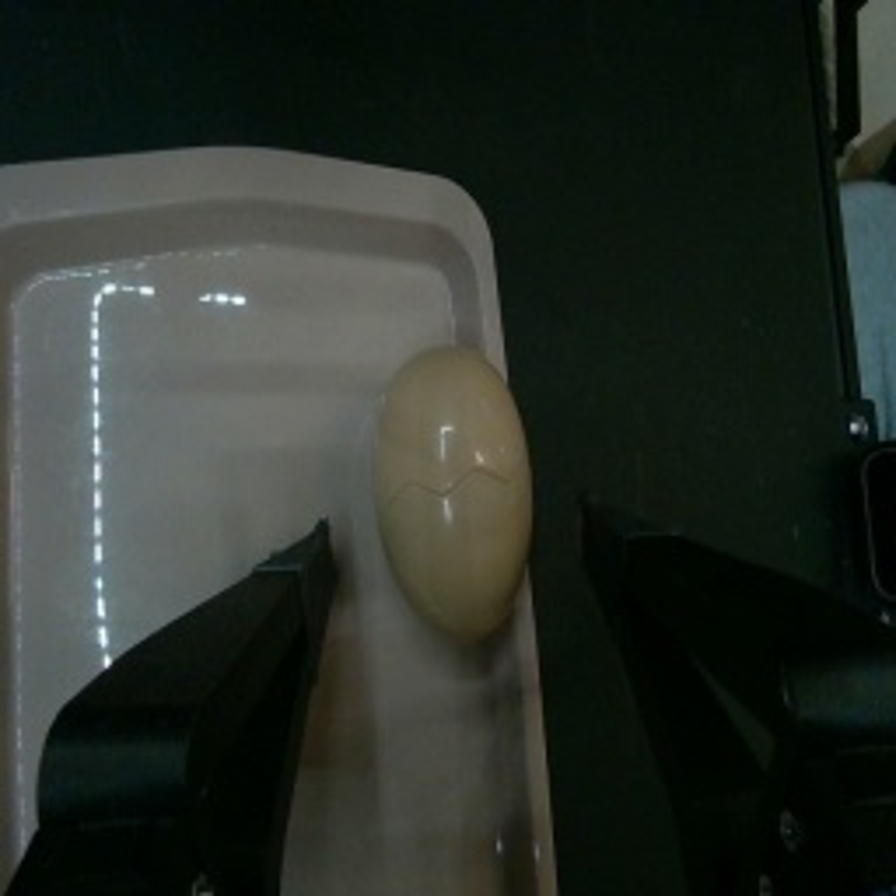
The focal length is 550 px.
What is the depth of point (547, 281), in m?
0.206
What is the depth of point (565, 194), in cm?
21.2
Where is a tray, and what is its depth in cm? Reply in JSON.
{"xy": [176, 316], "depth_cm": 16.8}
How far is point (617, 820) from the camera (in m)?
0.194
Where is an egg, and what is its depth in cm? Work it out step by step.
Pixel: (453, 488)
Edge pixels: (376, 495), (530, 495)
Size in the image = 530 - 376 = 154 px
Physical size ~ 4.3 cm
Depth = focal length * physical size / size in the image = 550 * 4.3 / 154 = 15.4 cm
